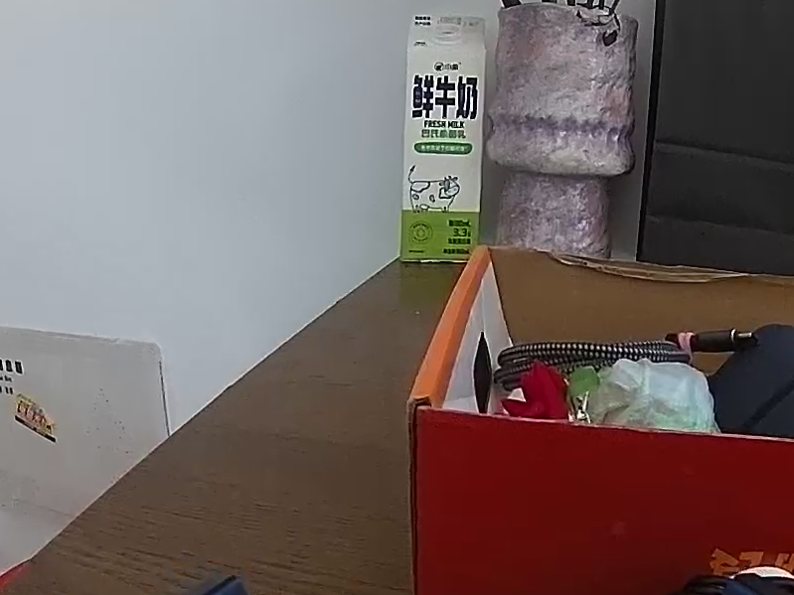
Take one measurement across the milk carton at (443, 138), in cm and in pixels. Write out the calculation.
Actual size ≈ 7.0 cm
Endpoints: (404, 137), (482, 140)
Size in pixels = √((482 − 404)² + (140 − 137)²) = 78 px
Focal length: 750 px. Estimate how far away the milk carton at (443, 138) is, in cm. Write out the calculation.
Depth = focal length × actual size / size in pixels = 750 × 7.0 / 78 = 67.3 cm
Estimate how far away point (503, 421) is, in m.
0.19
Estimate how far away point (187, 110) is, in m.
0.77
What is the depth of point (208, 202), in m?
0.81
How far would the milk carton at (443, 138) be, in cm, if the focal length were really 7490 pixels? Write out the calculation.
Depth = focal length × actual size / size in pixels = 7490 × 7.0 / 78 = 672.2 cm
